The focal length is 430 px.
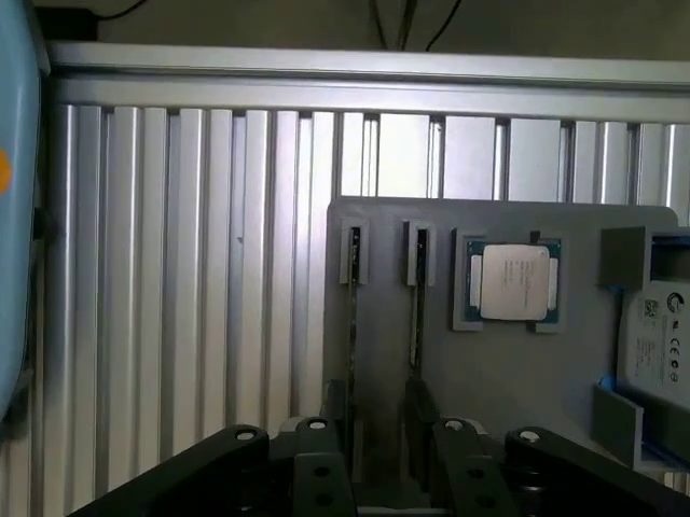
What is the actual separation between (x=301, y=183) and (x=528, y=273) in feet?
0.466

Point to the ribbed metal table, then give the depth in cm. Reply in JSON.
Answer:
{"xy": [194, 270], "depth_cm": 25.9}

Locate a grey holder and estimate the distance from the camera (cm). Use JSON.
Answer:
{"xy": [495, 367], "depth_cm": 25.0}

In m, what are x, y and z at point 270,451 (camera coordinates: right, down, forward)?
(-0.018, 0.045, 0.100)

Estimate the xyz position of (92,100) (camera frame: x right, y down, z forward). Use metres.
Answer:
(-0.154, -0.100, 0.257)

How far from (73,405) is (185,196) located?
0.147 metres

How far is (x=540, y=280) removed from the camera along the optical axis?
236mm

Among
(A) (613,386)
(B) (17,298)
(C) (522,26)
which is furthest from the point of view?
(C) (522,26)

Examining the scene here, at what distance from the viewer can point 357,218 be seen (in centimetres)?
25.0

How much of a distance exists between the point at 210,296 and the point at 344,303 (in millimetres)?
82

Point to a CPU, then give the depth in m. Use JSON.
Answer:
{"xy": [513, 281], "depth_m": 0.236}

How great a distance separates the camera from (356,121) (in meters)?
0.257

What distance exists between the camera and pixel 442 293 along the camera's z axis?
249 mm

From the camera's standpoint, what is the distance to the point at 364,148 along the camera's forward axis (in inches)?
10.20

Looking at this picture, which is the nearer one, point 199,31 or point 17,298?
point 17,298

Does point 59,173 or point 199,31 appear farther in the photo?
point 199,31

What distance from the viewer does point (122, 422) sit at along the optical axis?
0.260 m

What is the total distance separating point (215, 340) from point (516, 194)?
0.204 m

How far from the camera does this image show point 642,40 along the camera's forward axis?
106.8cm

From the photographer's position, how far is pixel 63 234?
258mm
